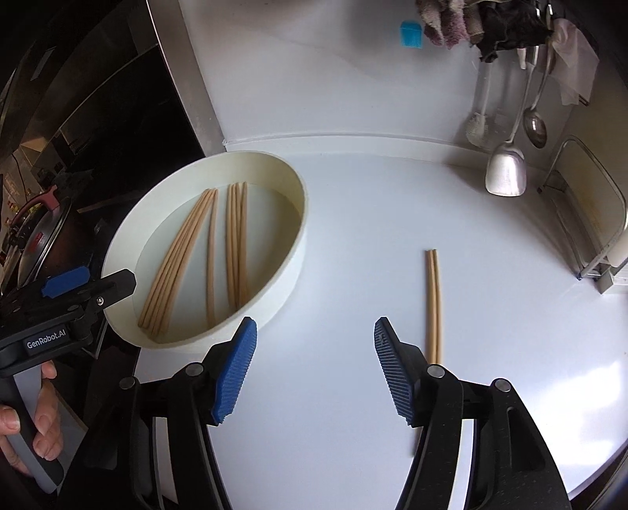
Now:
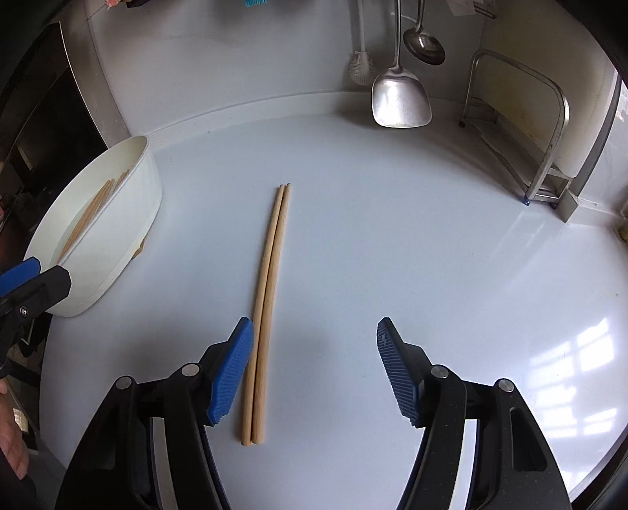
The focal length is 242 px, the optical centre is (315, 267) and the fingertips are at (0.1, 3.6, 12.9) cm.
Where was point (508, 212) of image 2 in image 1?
[563, 282]
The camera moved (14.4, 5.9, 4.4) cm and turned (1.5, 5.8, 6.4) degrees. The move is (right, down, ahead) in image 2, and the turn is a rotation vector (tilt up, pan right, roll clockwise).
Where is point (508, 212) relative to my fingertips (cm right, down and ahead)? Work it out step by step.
Match in image 1: (563, 282)
Lens distortion: too large to triangulate
Estimated depth ≈ 20.7 cm
Right of the camera ≈ 22.1 cm
Down from the camera ≈ -6.4 cm
From the fingertips = (right, down, depth) − fingertips = (22.1, -6.4, 20.7) − (0.1, 3.6, 12.9) = (22.0, -10.0, 7.8) cm
Between the fingers? no
